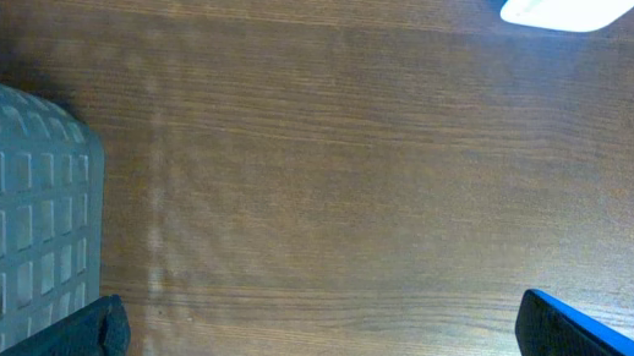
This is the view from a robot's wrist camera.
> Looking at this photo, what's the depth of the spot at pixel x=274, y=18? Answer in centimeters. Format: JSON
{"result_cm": 36.1}
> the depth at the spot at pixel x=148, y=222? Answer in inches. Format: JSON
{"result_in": 14.9}
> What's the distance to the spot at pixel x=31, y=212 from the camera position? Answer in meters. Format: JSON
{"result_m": 0.266}
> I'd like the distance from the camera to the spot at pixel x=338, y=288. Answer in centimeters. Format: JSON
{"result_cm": 36.9}
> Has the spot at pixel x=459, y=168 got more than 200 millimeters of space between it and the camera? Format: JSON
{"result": true}
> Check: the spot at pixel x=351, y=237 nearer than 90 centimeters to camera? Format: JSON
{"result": true}
